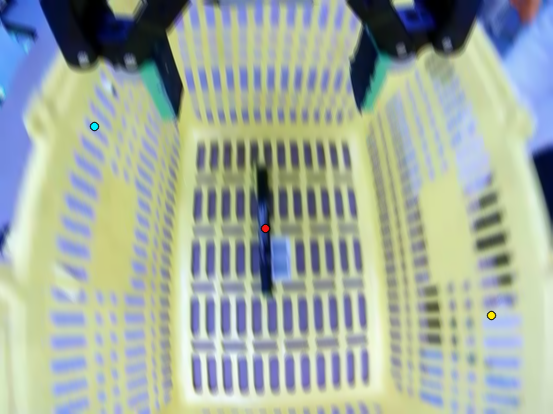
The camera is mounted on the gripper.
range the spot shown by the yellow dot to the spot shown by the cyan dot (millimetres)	252
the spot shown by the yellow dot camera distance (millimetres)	140
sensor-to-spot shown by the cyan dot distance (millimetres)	156
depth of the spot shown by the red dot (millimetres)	280
